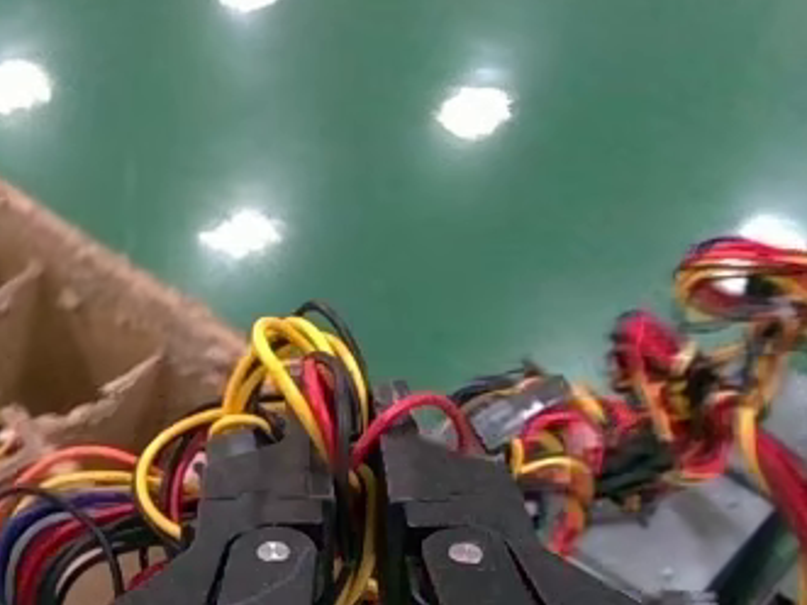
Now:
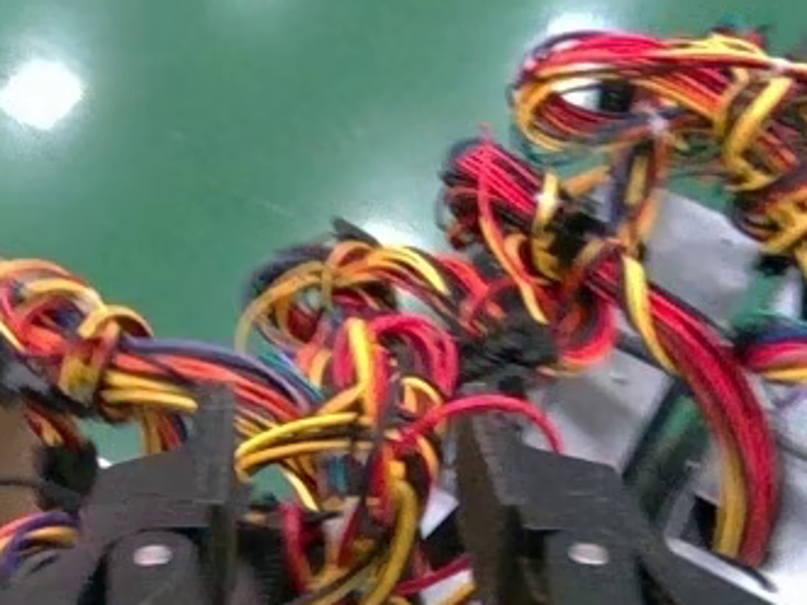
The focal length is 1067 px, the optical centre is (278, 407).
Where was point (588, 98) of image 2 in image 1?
[735, 285]
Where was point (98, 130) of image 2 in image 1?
[307, 272]
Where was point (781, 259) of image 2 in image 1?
out of view
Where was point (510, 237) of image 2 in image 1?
[655, 383]
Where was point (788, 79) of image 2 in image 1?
out of view
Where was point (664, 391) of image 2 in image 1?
[766, 515]
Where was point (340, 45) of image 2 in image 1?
[538, 218]
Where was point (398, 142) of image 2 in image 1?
[584, 312]
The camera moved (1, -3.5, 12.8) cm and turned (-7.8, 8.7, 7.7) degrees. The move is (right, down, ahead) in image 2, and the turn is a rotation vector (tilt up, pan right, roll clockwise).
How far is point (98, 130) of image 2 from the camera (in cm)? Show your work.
Same point in image 1: (307, 272)
Lens distortion: small
With the camera's turn undone = (307, 272) rotated by (7.8, -8.7, -7.7) degrees = (114, 127)
Shift in x = 114 - 98 = 16 px
Pixels from centre = 114 - 278 = -164 px
Depth = (focal length * move right - pixels from centre * move ahead) / shift = (1067 * 1 - (-164) * 12.8) / 16 = (1067 - (-2099.2)) / 16 = 3166.2 / 16 = 197.9 cm
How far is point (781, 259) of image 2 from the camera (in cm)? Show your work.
Same point in image 1: out of view, so can't triangulate
Depth ≈ 37.6 cm
